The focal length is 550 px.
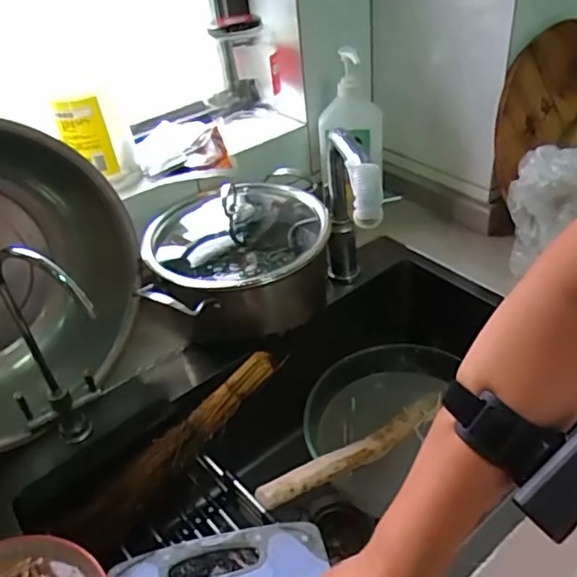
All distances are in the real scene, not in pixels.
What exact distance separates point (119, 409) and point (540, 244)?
1.894 ft

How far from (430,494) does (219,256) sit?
1.534 ft

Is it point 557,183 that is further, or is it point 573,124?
point 573,124

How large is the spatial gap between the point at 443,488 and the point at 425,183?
0.693m

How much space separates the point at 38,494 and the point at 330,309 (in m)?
0.445

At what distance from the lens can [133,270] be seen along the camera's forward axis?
2.437ft

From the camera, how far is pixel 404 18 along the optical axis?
0.932 metres

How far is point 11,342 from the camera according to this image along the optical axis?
71.9 cm

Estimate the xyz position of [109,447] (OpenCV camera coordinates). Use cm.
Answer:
(-21.4, 19.0, 66.2)

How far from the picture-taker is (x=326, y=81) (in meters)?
0.917

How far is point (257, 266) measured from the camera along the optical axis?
0.790m

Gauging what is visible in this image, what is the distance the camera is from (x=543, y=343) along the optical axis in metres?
0.348

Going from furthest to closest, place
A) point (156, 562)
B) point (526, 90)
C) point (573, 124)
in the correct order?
point (573, 124)
point (526, 90)
point (156, 562)

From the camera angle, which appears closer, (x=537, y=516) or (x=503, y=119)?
(x=537, y=516)

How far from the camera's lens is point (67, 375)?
669 mm

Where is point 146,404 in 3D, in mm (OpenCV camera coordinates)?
(-184, 150, 717)

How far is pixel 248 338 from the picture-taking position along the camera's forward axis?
72.0 centimetres

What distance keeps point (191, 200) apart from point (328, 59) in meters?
0.324

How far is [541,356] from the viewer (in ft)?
1.146

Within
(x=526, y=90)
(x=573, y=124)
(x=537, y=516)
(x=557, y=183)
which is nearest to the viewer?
(x=537, y=516)

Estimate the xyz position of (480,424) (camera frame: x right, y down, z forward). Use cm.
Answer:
(12.4, 8.8, 35.8)

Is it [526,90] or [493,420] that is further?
[526,90]

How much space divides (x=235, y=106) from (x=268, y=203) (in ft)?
0.919
